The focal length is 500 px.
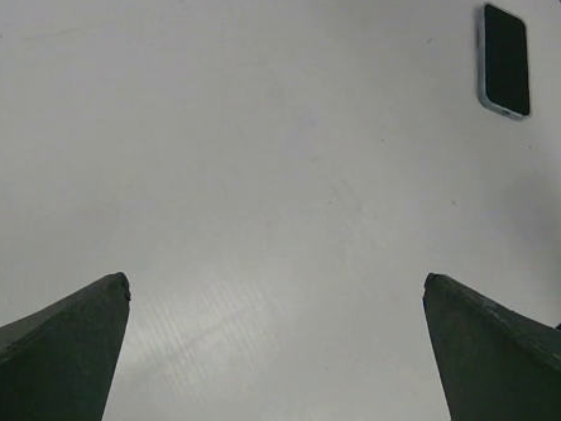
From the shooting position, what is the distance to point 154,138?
16.12 inches

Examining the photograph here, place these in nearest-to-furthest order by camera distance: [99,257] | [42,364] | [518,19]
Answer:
[42,364]
[99,257]
[518,19]

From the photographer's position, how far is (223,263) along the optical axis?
399 millimetres

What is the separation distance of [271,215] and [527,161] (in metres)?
0.34

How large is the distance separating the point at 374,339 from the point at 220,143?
0.22 metres

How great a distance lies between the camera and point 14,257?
342mm

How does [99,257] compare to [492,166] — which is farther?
[492,166]

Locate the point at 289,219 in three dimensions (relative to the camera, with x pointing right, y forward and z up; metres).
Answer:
(0.008, 0.435, -0.008)

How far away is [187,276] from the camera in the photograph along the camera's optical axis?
38.5 centimetres

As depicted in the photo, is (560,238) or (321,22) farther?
(560,238)

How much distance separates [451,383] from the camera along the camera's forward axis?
0.12 metres

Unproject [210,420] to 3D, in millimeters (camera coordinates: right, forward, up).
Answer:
(-52, 359, -155)

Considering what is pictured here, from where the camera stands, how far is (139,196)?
15.33 inches

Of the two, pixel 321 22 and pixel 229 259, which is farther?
pixel 321 22

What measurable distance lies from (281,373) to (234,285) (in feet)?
0.26

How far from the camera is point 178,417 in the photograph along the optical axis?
0.35m

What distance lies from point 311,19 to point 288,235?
235mm

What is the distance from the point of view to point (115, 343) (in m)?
0.14

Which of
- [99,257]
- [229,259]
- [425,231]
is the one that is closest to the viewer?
[99,257]

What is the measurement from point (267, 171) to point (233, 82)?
88 mm

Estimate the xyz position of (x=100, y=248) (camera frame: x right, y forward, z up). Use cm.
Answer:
(-13.4, 36.6, -2.8)

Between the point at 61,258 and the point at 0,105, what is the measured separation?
0.12 meters

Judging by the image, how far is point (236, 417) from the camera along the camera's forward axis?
36.7cm
